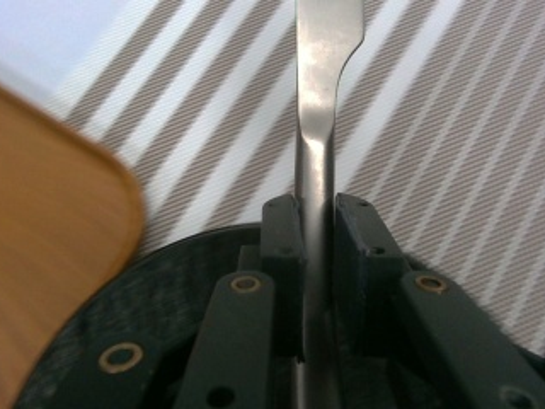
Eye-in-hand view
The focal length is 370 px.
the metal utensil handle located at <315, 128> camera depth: 9.7 cm
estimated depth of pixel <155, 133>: 17.9 cm
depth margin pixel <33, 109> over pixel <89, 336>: 3.4 cm
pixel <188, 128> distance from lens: 17.9 cm
